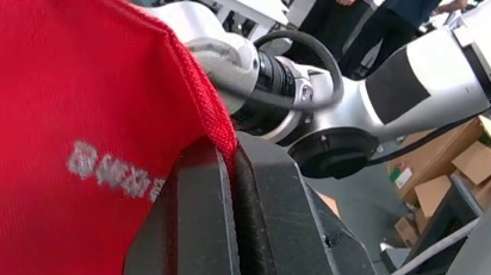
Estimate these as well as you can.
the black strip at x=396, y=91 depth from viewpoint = 32.7 cm.
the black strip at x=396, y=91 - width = 3.4 cm.
